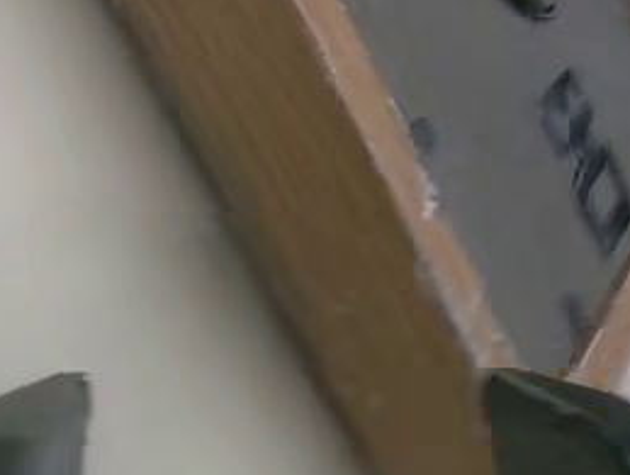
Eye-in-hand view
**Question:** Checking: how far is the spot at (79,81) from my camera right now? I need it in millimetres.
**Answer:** 119 millimetres

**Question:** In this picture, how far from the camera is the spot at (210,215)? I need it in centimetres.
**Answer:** 12.8 centimetres

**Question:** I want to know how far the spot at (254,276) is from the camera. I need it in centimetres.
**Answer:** 13.1 centimetres

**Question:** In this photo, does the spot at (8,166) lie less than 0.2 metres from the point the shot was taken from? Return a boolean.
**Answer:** true

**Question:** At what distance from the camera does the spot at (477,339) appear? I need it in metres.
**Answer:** 0.120 metres

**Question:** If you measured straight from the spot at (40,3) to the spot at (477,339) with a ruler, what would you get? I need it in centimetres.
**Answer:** 6.8 centimetres

